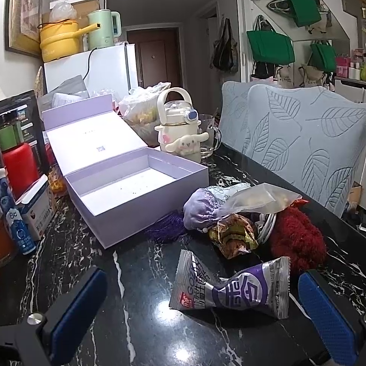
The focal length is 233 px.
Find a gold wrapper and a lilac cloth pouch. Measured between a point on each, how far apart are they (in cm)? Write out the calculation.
Gold wrapper: pixel (234, 235), depth ~ 28.4 cm
Lilac cloth pouch: pixel (202, 207), depth ~ 32.5 cm
Gap across the image ~ 5.2 cm
Depth gap = 32.5 - 28.4 = 4.1 cm
Straight-line distance = sqrt(gap across the image**2 + depth gap**2) = sqrt(5.2**2 + 4.1**2) = 6.6 cm
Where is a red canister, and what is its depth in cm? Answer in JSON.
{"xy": [20, 169], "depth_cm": 36.8}
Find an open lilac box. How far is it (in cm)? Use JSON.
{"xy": [130, 188], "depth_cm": 49.1}
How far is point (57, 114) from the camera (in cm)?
53.1
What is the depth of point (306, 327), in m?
0.20
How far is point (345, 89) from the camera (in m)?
1.36
